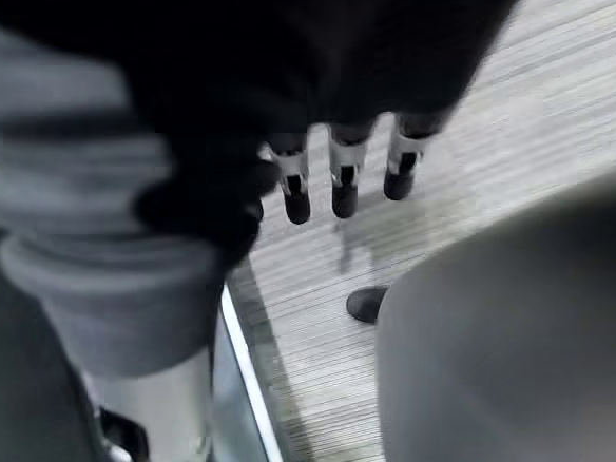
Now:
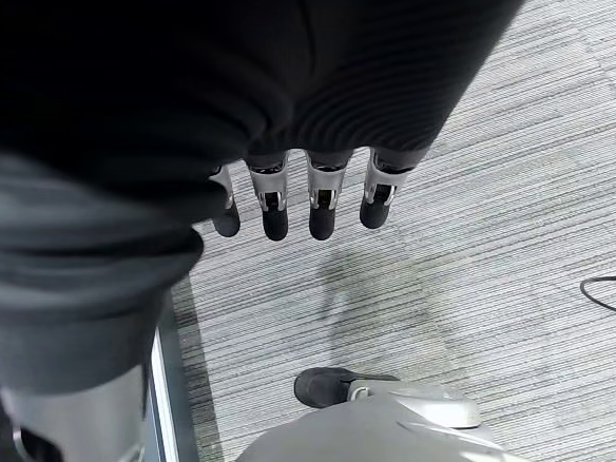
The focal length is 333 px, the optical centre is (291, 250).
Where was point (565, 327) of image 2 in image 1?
hidden
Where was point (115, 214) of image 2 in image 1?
on the gripper
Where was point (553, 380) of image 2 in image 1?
hidden
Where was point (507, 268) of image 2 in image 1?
hidden
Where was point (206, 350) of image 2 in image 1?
[259, 276]
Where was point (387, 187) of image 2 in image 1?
moved
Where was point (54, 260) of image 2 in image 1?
on the gripper
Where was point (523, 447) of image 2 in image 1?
hidden
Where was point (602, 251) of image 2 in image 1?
out of view
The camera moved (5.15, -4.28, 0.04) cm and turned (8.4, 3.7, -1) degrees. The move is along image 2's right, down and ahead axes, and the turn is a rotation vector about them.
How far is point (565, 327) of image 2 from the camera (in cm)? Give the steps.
Same point in image 1: hidden, so can't triangulate
Depth ≈ 53.0 cm
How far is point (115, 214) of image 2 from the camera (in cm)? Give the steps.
Same point in image 1: it moves with the camera, so can't triangulate
Depth ≈ 6.1 cm
